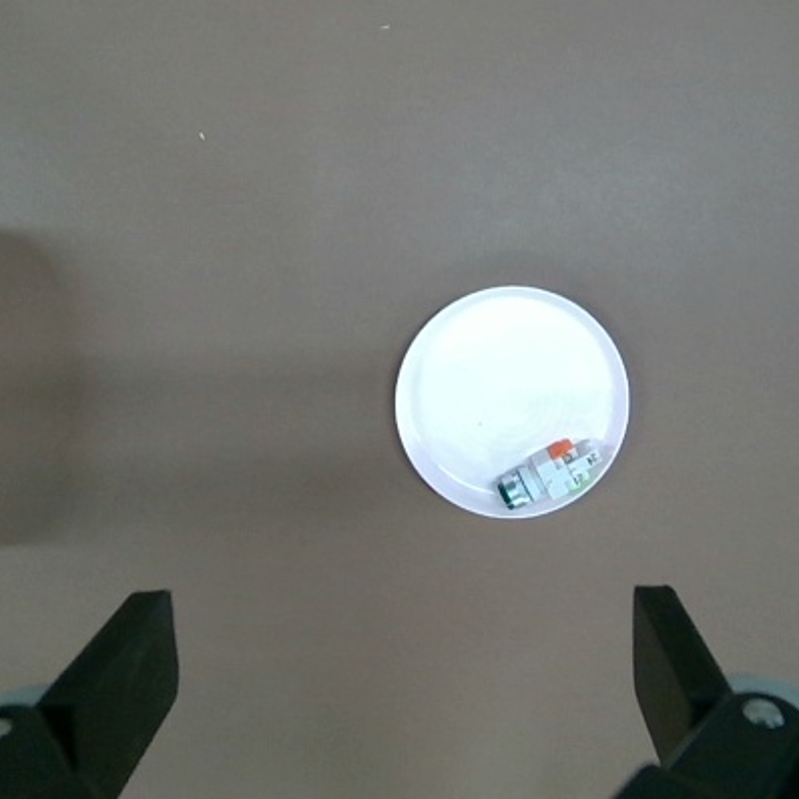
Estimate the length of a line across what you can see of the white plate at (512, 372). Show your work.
Actual size ~ 18.5 cm
Opposite edges: (396, 402), (629, 402)
Size in the image = 629 - 396 = 233 px
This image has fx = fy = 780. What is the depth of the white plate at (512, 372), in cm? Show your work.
Depth = focal length * actual size / size in the image = 780 * 18.5 / 233 = 61.9 cm
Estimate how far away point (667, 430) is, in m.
0.633
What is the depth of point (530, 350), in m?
0.624
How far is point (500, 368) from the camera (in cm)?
62.5
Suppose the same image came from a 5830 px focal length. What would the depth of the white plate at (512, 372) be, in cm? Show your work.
Depth = focal length * actual size / size in the image = 5830 * 18.5 / 233 = 462.9 cm
